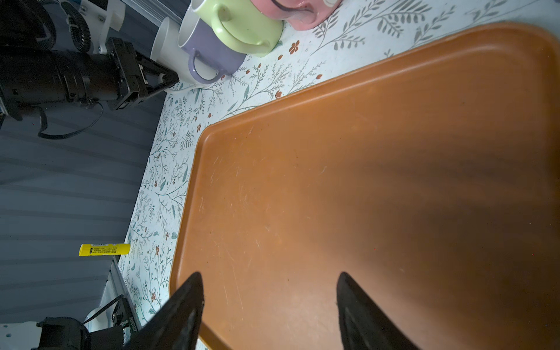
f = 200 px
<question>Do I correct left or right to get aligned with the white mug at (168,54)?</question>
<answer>Easy: left.</answer>
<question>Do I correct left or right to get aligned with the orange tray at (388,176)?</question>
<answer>Easy: right.</answer>
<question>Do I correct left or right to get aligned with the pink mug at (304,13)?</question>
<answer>Easy: right.</answer>
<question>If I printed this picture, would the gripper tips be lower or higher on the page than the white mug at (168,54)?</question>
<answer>The gripper tips are lower in the picture.</answer>
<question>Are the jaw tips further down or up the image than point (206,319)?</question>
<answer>In the image, the jaw tips appear further up.</answer>
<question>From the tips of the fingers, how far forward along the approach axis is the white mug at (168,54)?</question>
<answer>12.2 inches forward.</answer>
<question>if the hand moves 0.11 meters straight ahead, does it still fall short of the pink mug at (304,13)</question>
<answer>Yes</answer>
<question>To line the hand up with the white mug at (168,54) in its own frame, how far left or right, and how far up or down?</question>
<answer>Go 6.4 inches left and 4.1 inches up.</answer>
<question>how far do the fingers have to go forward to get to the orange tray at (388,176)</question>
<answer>2.6 inches along the approach axis.</answer>
